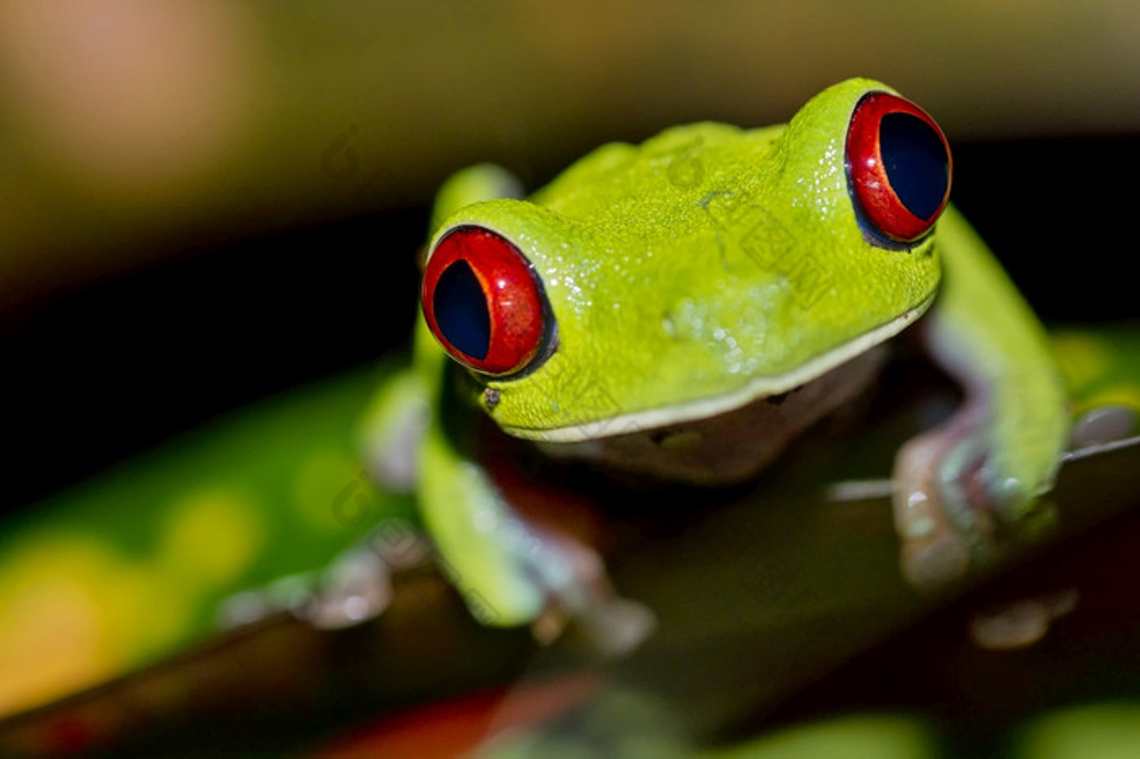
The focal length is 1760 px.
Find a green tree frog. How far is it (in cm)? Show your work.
Pixel: (714, 337)
Edges: (381, 391), (1017, 293)
Apparent size = sqrt((1017 - 381)^2 + (391 - 293)^2) = 644 px
Real size ≈ 2.7 cm
Distance = focal length * real size / apparent size = 1760 * 2.7 / 644 = 7.4 cm
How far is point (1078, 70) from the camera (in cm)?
9.9
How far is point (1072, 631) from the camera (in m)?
0.066
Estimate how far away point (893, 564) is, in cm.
7.2
